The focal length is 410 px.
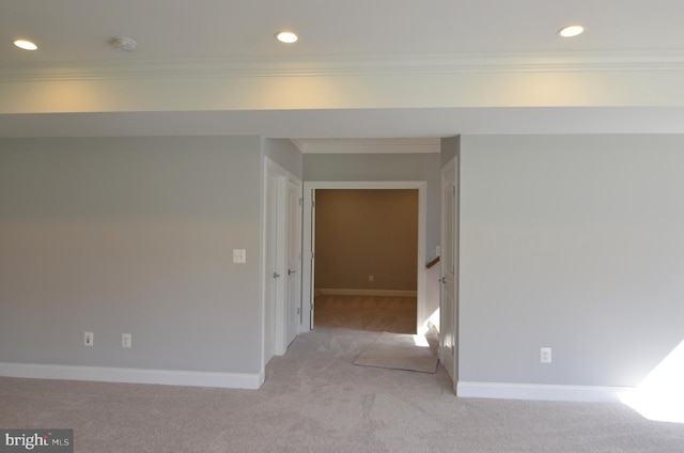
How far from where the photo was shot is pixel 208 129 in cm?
327

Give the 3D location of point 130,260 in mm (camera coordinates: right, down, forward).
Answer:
(-1817, 290, 3549)

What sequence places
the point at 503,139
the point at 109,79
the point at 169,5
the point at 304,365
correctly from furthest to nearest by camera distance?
the point at 304,365
the point at 503,139
the point at 109,79
the point at 169,5

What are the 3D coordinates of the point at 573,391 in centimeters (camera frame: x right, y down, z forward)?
(183, 130, 325)

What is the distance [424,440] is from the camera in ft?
8.59

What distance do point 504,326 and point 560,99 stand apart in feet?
5.75

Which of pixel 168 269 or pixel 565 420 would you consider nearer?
pixel 565 420

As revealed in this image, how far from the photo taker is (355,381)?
3.59 m

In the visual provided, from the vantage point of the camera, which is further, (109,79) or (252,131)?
(252,131)

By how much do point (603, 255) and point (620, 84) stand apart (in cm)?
135

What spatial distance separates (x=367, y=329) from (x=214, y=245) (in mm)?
2738

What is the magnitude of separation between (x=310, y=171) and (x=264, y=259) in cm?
193

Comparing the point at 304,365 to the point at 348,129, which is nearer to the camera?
the point at 348,129

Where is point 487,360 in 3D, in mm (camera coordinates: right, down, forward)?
(1174, 1079, 3318)

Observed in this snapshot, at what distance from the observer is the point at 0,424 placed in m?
2.79

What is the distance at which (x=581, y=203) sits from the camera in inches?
128

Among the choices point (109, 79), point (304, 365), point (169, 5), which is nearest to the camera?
point (169, 5)

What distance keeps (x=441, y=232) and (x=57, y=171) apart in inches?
140

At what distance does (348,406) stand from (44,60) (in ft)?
10.5

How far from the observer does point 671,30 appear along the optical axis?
7.30 ft

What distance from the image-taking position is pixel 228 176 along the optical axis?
11.4 feet

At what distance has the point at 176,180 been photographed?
11.5ft

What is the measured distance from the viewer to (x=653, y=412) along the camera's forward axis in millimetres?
3027
